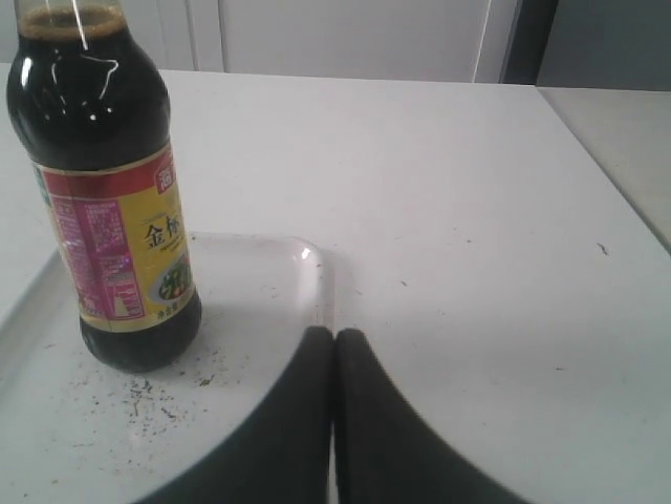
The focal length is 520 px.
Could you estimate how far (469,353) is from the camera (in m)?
0.321

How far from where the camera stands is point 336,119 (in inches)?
23.11

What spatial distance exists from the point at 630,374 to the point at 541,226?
5.85 inches

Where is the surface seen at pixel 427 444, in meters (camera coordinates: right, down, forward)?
(0.013, 0.030, 0.073)

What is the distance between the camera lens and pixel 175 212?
262mm

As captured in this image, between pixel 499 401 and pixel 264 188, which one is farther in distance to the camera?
pixel 264 188

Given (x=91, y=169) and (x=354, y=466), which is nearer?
(x=354, y=466)

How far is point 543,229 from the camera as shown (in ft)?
1.404

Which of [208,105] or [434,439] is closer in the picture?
[434,439]

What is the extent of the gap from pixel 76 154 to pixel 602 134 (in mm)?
546

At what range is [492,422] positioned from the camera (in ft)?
0.928

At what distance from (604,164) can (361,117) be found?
0.848 feet

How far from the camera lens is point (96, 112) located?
0.210 m

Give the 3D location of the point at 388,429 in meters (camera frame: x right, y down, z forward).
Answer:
(0.008, 0.029, 0.076)

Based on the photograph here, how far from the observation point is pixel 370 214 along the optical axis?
43.8cm

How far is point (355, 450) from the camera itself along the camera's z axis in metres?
0.071

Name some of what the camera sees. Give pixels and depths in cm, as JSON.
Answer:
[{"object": "tray", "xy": [263, 272], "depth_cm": 37.3}, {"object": "bottle", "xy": [104, 198], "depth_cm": 23.0}]

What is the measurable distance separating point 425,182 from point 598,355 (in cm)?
21.5
